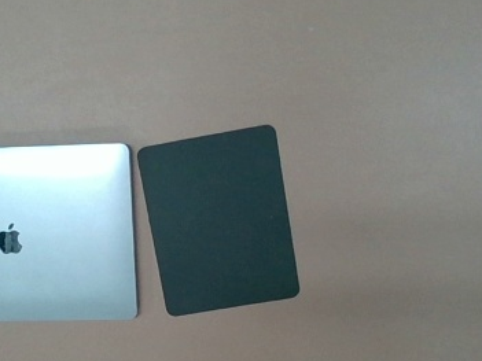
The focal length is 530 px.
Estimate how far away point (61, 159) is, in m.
0.623
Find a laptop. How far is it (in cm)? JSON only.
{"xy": [4, 234], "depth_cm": 64.1}
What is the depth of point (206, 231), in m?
0.640
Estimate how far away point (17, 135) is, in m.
0.632
